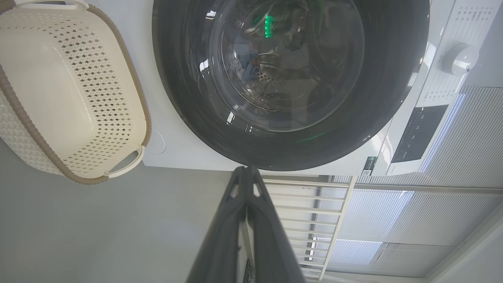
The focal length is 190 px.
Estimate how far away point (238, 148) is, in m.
0.434
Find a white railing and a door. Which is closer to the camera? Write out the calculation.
White railing: pixel (314, 212), depth ≈ 149.6 cm
Door: pixel (188, 118), depth ≈ 40.7 cm
Comparison: 40.7 < 149.6
Closer to the camera: door
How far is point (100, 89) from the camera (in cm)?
41.5
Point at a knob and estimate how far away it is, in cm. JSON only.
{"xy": [458, 59], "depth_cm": 30.3}
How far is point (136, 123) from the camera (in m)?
0.447
